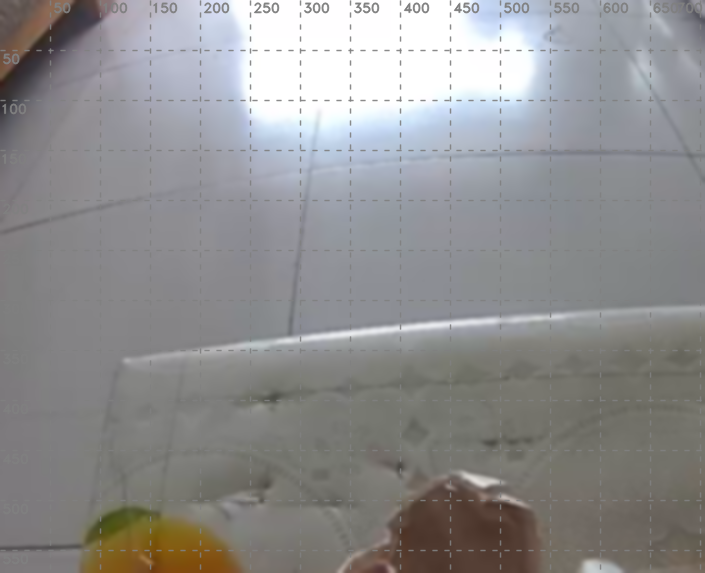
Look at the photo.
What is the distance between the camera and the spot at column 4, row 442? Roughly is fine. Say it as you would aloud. seventy-seven centimetres
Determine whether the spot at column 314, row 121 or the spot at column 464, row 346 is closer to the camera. the spot at column 464, row 346
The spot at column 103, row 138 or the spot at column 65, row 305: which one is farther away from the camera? the spot at column 103, row 138
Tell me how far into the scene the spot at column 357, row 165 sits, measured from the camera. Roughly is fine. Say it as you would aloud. one hundred three centimetres
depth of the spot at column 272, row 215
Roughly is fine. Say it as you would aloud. ninety-seven centimetres
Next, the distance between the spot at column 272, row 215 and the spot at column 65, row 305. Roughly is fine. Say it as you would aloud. thirty-two centimetres
